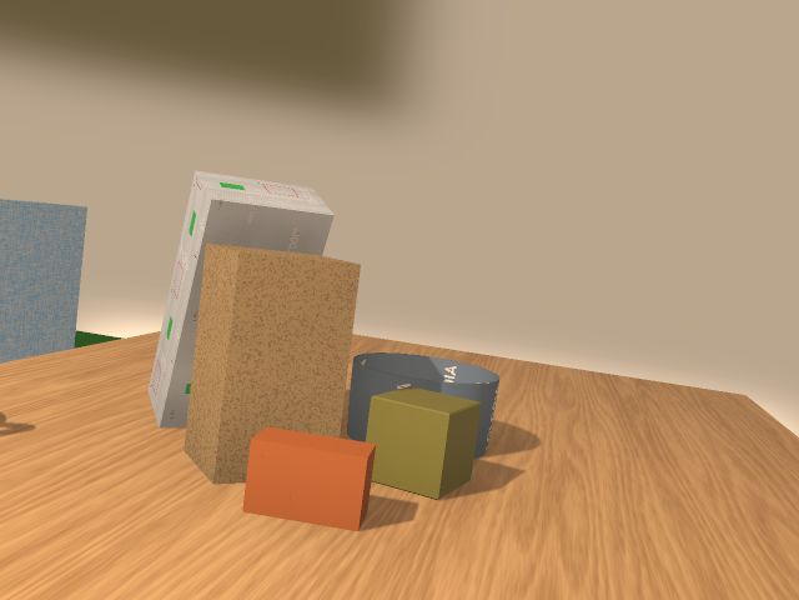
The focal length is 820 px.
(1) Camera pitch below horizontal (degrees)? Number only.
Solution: 5
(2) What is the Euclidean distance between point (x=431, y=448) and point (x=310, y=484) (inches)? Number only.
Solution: 3.6
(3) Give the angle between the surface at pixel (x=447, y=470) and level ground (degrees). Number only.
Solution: 89
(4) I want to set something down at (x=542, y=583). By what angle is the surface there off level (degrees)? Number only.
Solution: 0
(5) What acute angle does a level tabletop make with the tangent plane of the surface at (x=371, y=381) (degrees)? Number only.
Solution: 89
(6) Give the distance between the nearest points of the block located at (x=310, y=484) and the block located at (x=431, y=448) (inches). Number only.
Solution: 1.9
